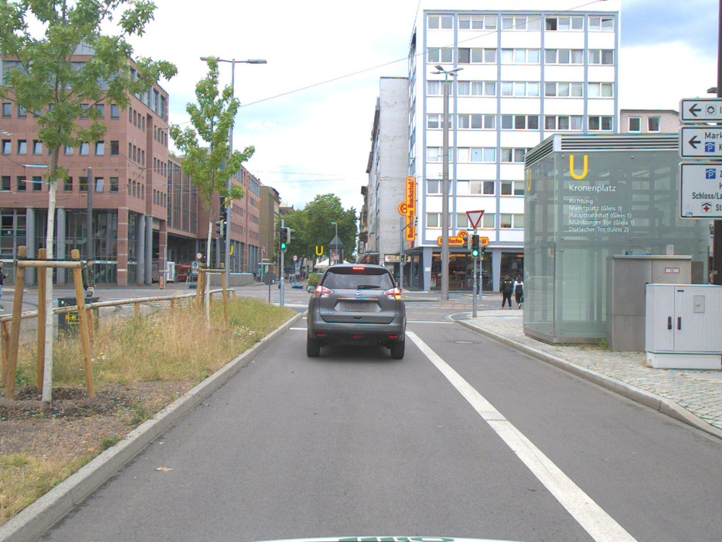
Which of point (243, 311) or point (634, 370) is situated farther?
point (243, 311)

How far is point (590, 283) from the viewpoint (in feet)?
52.0

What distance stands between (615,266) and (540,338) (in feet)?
10.3

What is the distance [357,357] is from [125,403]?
21.6ft

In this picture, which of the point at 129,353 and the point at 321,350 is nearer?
the point at 129,353

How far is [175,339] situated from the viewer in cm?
1124

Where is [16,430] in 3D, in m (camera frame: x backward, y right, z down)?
(-6.46, -3.05, 1.35)

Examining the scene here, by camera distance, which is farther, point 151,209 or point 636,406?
point 151,209

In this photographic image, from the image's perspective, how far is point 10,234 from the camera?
6682 cm

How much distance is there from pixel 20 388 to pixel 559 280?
11.1 metres

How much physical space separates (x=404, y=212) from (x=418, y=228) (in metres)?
2.77

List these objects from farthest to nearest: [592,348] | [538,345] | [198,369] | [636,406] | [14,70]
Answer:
[538,345] > [592,348] > [198,369] > [636,406] > [14,70]

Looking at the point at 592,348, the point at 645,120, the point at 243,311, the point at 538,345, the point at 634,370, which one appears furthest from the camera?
the point at 645,120

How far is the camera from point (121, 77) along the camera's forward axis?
7.70 m

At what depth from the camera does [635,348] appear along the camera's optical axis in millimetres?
14320

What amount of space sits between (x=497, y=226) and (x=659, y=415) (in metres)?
57.5

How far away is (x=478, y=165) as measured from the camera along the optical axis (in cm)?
6503

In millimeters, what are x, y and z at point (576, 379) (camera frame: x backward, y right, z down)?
(-11430, 3373, 1615)

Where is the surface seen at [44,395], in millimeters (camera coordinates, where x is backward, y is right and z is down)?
(-7885, -3424, 1284)

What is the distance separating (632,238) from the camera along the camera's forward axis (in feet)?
52.0

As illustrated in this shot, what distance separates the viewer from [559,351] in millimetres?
14741

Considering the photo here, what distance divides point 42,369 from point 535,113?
60994 millimetres

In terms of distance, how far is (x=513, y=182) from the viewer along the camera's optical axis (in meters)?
64.9
